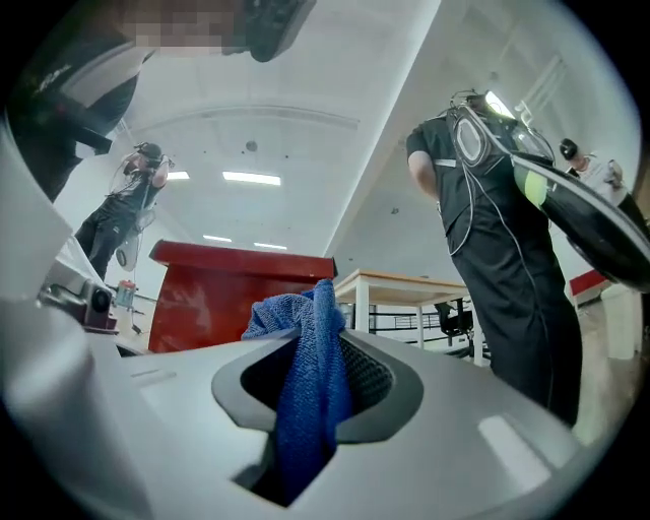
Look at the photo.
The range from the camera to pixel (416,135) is 54 cm.
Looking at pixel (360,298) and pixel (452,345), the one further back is pixel (452,345).
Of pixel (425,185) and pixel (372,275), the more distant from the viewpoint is pixel (372,275).
